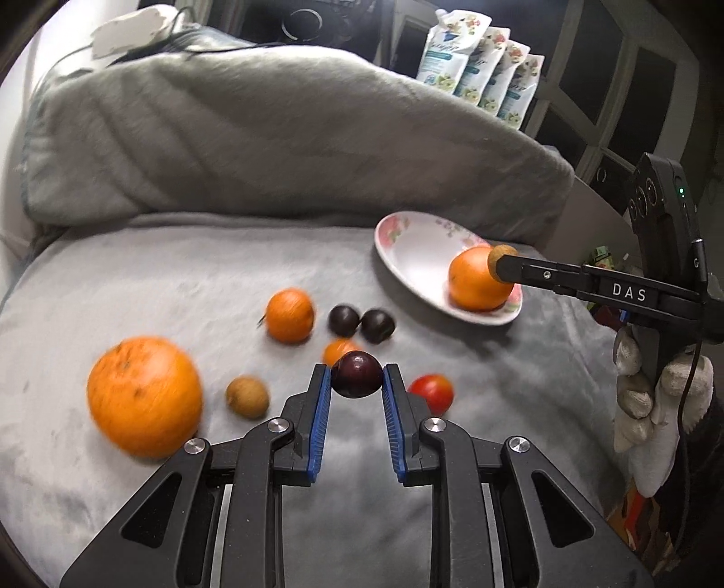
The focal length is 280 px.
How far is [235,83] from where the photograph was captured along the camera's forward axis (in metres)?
0.171

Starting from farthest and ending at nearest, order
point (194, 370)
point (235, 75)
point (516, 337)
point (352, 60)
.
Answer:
point (516, 337) → point (352, 60) → point (235, 75) → point (194, 370)

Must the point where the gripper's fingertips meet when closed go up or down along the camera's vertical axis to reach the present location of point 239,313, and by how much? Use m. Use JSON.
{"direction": "up", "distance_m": 0.025}

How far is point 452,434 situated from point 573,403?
9.76 inches

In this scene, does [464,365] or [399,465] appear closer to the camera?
[399,465]

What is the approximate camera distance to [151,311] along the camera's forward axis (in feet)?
0.579

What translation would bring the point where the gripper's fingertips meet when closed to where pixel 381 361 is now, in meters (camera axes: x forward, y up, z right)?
(0.075, -0.011, 0.019)

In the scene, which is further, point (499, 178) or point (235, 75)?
point (499, 178)

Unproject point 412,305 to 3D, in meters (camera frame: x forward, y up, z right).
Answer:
(0.258, -0.005, 0.053)

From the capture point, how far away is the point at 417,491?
135 millimetres

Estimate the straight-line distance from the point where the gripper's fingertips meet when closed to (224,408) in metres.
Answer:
0.089

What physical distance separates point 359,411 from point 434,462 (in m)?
0.109

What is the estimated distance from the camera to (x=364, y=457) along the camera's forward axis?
0.486 feet

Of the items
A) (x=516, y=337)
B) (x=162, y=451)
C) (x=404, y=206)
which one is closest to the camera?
(x=162, y=451)

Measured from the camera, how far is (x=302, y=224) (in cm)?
30.8

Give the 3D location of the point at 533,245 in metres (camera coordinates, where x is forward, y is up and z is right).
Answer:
(0.469, 0.110, 0.355)

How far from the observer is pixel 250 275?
0.233m

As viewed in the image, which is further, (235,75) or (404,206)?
(404,206)

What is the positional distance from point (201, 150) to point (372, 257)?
210 millimetres

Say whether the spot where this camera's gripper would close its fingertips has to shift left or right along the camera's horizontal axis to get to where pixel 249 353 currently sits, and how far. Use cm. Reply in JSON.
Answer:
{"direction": "left", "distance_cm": 7.5}

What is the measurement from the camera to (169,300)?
0.619 feet

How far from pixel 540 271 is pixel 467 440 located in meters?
0.117

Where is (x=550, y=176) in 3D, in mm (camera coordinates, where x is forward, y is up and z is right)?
(355, 212, 330)

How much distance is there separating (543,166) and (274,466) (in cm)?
50.2

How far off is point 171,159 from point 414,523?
13.86 inches

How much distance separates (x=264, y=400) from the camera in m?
0.146

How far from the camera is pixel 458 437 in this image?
2.85 inches
